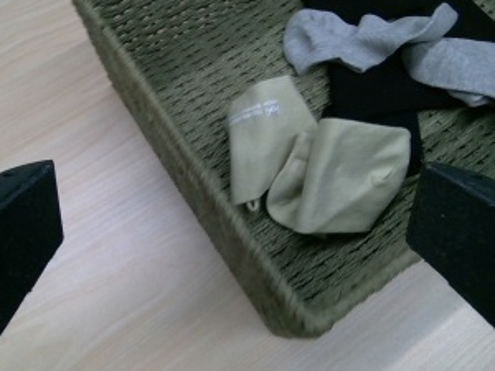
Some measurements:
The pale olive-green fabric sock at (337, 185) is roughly 8.6 cm across.
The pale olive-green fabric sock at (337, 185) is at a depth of 24.7 cm.
